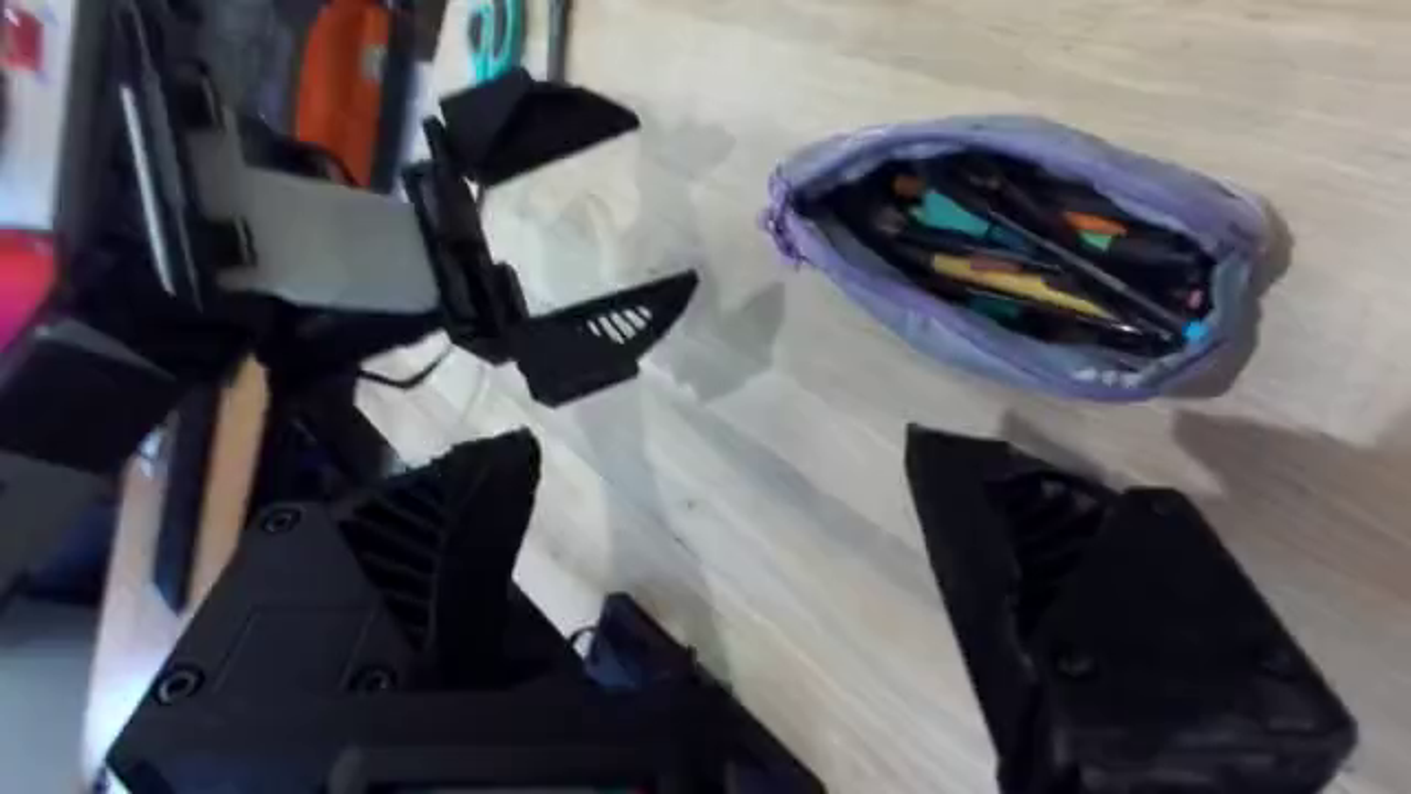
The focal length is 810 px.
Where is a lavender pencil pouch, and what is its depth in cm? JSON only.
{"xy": [1162, 195], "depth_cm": 26.1}
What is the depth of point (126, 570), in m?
1.692
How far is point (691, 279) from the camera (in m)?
0.427
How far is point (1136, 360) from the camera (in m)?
0.314
